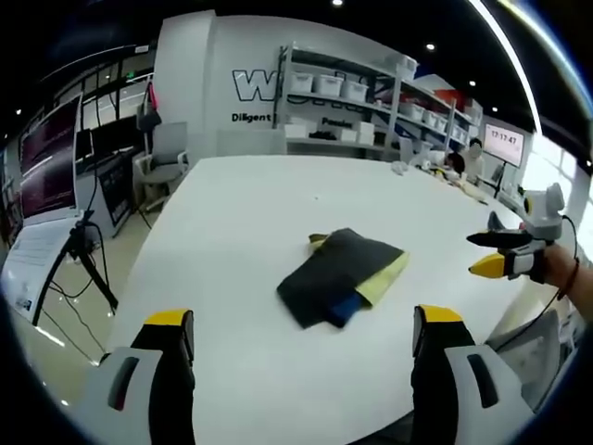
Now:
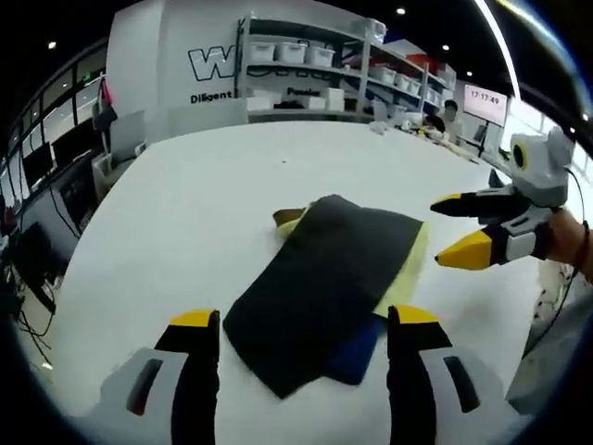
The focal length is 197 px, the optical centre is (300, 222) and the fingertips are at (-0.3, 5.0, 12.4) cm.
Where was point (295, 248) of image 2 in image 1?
[320, 255]
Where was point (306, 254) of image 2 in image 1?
[325, 258]
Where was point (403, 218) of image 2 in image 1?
[387, 247]
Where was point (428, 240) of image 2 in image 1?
[407, 263]
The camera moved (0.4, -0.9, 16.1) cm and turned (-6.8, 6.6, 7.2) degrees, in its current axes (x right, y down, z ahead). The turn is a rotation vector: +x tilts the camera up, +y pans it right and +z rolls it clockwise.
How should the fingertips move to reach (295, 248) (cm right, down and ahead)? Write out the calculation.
In image 1: (320, 255)
Lens distortion: small
With the camera's turn undone = (320, 255) rotated by (6.8, -6.6, -7.2) degrees = (300, 230)
Shift in y = 230 - 248 = -18 px
Pixels from centre = 230 - 222 = 8 px
Depth = (focal length * move down - pixels from centre * move ahead) / shift = (197 * (-0.9) - 8 * 16.1) / (-18) = (-177.3 - 128.8) / (-18) = -306.1 / (-18) = 17.0 cm
Right of the camera = (x - centre x) * depth / focal length = (295 - 300) * 17.0 / 197 = -0.4 cm
Down from the camera = (y - centre y) * depth / focal length = (248 - 222) * 17.0 / 197 = 2.2 cm
Offset = (right, down, depth) - fingertips = (-0.4, 2.2, 17.0) - (-0.3, 5.0, 12.4) = (-0.1, -2.8, 4.6) cm
Would the fingertips close on that exact spot? no
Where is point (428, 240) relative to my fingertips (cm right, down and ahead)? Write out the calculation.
In image 1: (407, 263)
Lens distortion: significant, but it mostly cancels in the depth
With the camera's turn undone = (407, 263) rotated by (6.8, -6.6, -7.2) degrees = (381, 226)
Shift in x = 381 - 428 = -47 px
Pixels from centre = 381 - 300 = 81 px
Depth = (focal length * move right - pixels from centre * move ahead) / shift = (197 * 0.4 - 81 * 16.1) / (-47) = (78.8 - 1304.1) / (-47) = -1225.3 / (-47) = 26.1 cm
Right of the camera ~ 20.1 cm
Down from the camera ~ 2.9 cm
Offset = (right, down, depth) - fingertips = (20.1, 2.9, 26.1) - (-0.3, 5.0, 12.4) = (20.4, -2.1, 13.7) cm
Would the fingertips close on that exact spot? no
